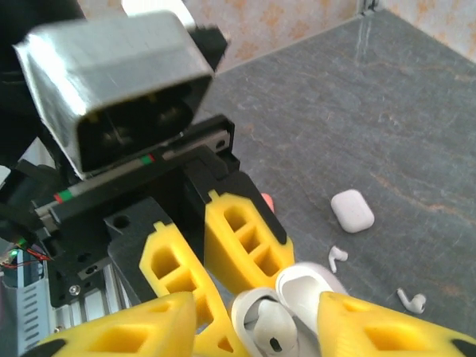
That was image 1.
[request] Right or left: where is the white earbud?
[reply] right
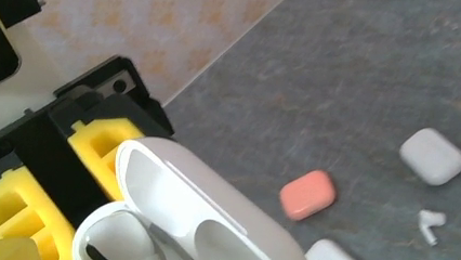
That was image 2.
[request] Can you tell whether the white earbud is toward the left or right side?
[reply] right
